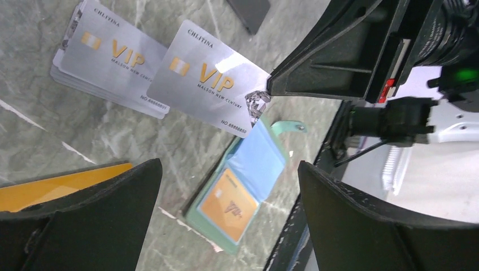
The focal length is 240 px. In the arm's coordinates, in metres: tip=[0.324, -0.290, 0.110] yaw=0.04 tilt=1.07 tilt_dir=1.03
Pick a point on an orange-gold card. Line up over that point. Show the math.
Orange-gold card: at (228, 206)
Spot straight below the gripper: (154, 150)
Gap right in the picture ~ 0.088 m
Gap up in the picture ~ -0.072 m
Picture right, in the arm's axes = (cos(yaw), sin(yaw)) = (cos(0.04), sin(0.04)) = (0.999, 0.040)
Picture up, in the arm's axes = (-sin(yaw), cos(yaw)) = (-0.040, 0.999)
Move = gap right * picture right + gap up * picture up = 0.088 * (0.999, 0.040) + (-0.072) * (-0.040, 0.999) = (0.091, -0.068) m
New position = tip + move = (0.324, -0.290) + (0.091, -0.068) = (0.415, -0.358) m
Length of the move = sqrt(0.091**2 + (-0.068)**2) = 0.114 m
Lined up before the move (within 0.02 m)? 0.114 >= 0.02, so no
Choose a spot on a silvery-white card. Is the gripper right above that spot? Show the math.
Silvery-white card: at (208, 83)
Spot straight below the gripper: (154, 150)
Gap right in the picture ~ 0.001 m
Gap up in the picture ~ 0.052 m
Picture right, in the arm's axes = (cos(yaw), sin(yaw)) = (cos(0.04), sin(0.04)) = (0.999, 0.040)
Picture up, in the arm's axes = (-sin(yaw), cos(yaw)) = (-0.040, 0.999)
Move = gap right * picture right + gap up * picture up = 0.001 * (0.999, 0.040) + 0.052 * (-0.040, 0.999) = (-0.001, 0.052) m
New position = tip + move = (0.324, -0.290) + (-0.001, 0.052) = (0.323, -0.238) m
Length of the move = sqrt((-0.001)**2 + 0.052**2) = 0.052 m
Lined up (within 0.02 m)? 0.052 >= 0.02, so no
